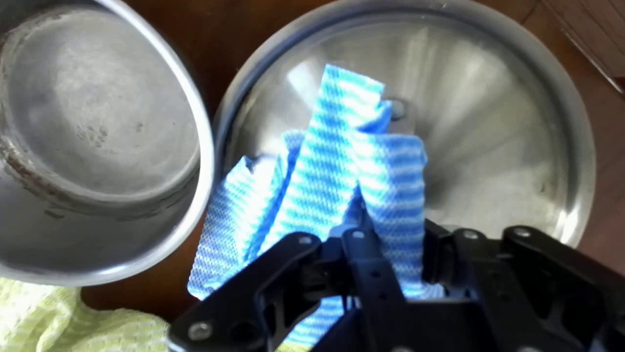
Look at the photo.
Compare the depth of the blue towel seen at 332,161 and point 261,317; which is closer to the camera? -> Looks like point 261,317.
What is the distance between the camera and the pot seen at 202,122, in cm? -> Maybe 16.9 cm.
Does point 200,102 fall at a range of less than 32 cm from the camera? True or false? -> true
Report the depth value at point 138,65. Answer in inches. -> It's about 8.9 in away.
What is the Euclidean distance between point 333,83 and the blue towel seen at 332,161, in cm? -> The distance is about 3.8 cm.
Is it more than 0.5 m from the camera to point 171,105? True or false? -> false
